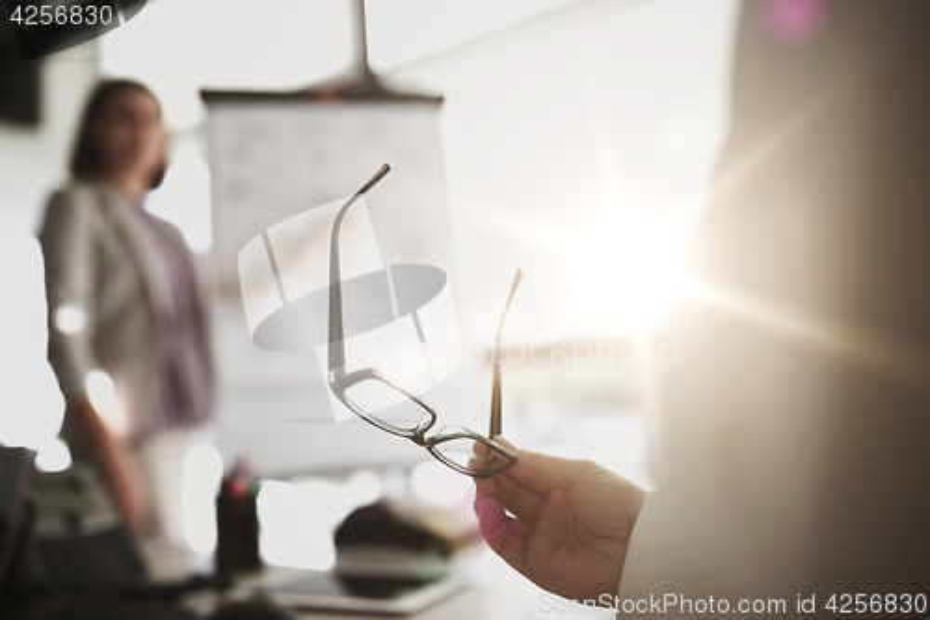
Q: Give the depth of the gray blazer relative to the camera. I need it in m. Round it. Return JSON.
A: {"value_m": 1.2}
